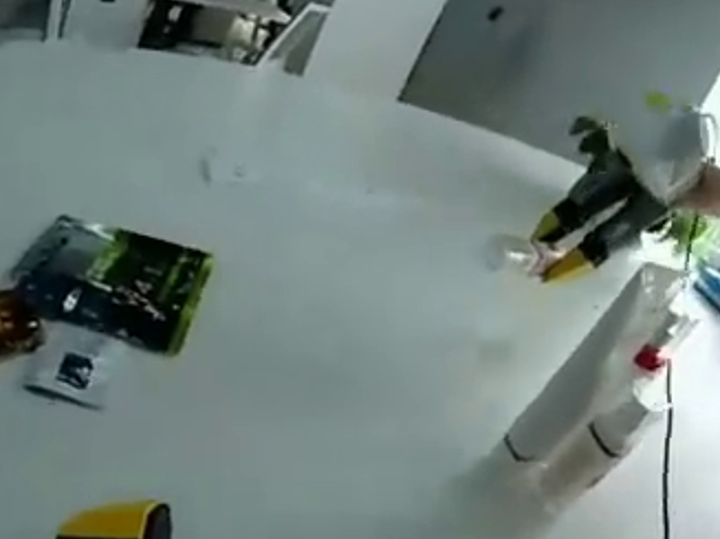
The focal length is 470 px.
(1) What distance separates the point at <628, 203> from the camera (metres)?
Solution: 0.363 metres.
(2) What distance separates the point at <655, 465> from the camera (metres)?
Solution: 0.355 metres.
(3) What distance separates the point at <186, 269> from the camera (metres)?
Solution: 0.372 metres.
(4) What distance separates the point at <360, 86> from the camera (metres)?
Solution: 2.927 metres.
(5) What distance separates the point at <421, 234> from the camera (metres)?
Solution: 0.585 metres.
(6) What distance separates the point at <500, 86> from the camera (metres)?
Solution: 3.062 metres.
